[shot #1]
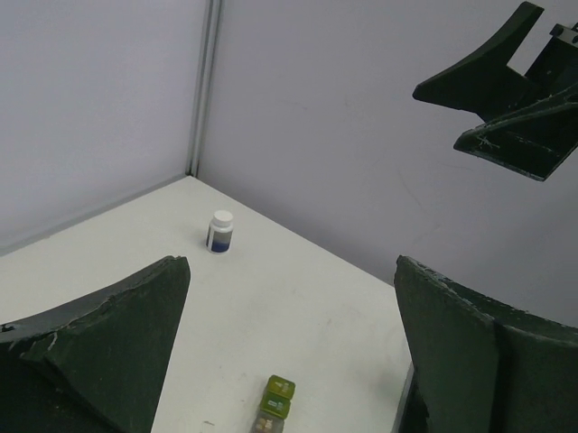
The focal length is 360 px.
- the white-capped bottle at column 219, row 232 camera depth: 73cm
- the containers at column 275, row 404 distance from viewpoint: 50cm
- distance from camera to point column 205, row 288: 68cm
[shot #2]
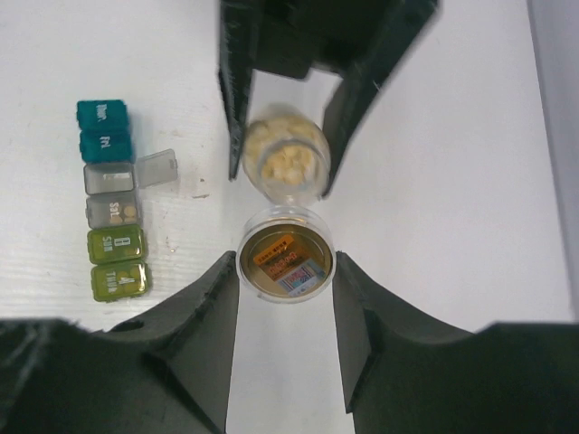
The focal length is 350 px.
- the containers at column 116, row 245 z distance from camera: 28cm
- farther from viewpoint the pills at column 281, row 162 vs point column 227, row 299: The pills at column 281, row 162
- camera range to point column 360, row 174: 39cm
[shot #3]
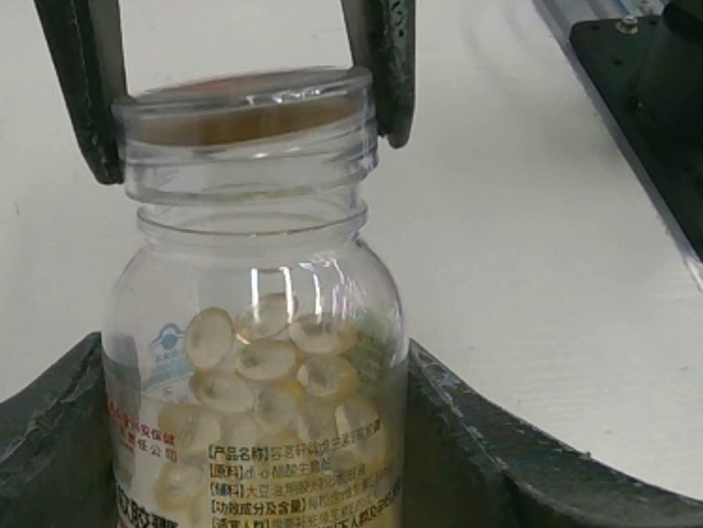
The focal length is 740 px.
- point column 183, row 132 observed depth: 10cm
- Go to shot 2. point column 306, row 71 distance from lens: 23cm
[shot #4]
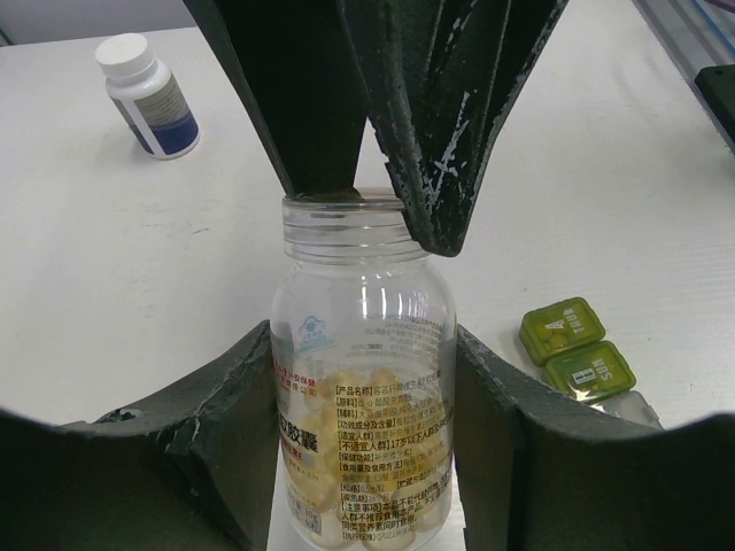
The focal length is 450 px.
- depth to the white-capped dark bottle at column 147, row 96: 34cm
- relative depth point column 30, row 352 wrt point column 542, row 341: 5cm
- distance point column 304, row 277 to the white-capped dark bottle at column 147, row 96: 31cm
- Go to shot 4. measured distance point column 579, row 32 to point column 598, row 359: 36cm
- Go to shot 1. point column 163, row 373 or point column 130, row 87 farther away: Point column 130, row 87
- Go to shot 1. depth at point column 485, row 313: 8cm
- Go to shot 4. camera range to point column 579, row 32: 44cm
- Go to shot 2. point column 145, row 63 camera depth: 35cm
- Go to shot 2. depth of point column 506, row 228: 44cm
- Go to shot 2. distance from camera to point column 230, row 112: 19cm
